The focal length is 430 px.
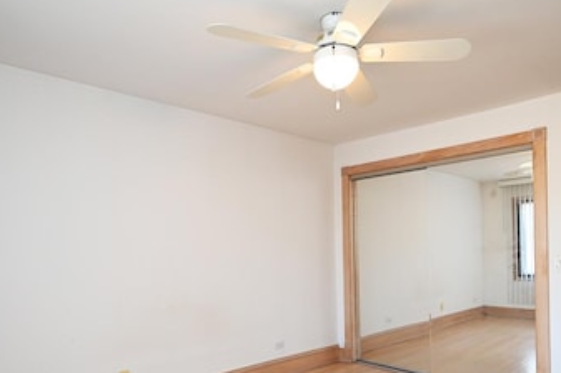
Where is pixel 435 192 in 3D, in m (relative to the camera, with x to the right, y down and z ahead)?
(1.64, 0.09, 4.53)

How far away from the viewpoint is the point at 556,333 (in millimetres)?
3115

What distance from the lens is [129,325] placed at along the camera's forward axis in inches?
126

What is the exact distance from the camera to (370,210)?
4.90 metres

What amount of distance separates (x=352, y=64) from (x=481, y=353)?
358cm

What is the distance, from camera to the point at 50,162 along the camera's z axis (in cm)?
306

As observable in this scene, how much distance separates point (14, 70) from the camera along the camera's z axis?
3.01m

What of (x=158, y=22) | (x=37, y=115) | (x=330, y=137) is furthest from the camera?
(x=330, y=137)

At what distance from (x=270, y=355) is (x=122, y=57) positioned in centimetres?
288

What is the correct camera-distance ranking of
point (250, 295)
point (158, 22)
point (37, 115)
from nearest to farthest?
point (158, 22), point (37, 115), point (250, 295)

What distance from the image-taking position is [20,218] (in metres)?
2.87

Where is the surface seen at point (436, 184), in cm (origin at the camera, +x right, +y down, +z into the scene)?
(165, 0, 453)

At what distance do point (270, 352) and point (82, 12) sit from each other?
10.4 feet

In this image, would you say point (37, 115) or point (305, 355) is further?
point (305, 355)

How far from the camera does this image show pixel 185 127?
3792 millimetres

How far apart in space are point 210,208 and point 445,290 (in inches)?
104

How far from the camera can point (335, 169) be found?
510cm

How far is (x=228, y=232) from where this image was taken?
13.0ft

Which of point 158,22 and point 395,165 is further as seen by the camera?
point 395,165

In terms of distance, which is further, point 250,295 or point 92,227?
point 250,295

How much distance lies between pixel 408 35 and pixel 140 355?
2.87m

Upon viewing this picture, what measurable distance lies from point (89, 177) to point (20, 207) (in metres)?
0.49

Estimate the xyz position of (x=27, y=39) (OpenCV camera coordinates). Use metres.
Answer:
(-1.39, -0.79, 2.61)
